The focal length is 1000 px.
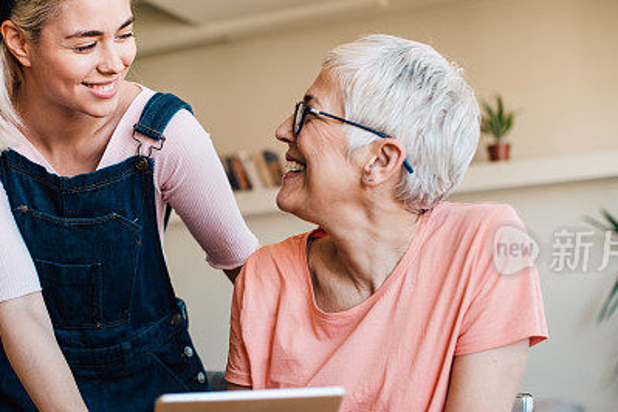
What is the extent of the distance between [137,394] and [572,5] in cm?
440

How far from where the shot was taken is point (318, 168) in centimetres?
162

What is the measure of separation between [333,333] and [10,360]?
1.78 feet

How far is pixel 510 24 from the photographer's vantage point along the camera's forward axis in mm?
5633

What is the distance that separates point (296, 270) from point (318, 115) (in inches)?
10.1

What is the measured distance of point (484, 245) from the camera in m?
1.49

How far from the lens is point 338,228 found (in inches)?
63.2

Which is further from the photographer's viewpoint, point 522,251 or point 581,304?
point 581,304

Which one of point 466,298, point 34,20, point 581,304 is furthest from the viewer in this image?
point 581,304

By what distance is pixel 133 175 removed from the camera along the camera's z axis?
1.76 m

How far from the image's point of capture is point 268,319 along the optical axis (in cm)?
163

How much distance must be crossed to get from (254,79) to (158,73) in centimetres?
70

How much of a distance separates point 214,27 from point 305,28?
0.55m

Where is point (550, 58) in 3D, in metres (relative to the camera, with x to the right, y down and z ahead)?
(1.28, -0.79, 5.53)

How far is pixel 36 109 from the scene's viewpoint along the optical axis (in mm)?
1774

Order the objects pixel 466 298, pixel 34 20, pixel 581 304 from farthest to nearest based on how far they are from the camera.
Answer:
pixel 581 304 → pixel 34 20 → pixel 466 298

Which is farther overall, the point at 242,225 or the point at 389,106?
the point at 242,225

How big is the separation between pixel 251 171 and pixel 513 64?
5.06ft

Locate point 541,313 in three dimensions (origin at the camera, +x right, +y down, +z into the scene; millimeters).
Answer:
(322, 151, 1426)

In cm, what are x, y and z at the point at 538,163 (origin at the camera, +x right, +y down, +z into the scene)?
(115, -21, 521)

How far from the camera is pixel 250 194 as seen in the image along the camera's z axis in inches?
222

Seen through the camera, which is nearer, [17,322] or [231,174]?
[17,322]

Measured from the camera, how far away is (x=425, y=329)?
1.47 m
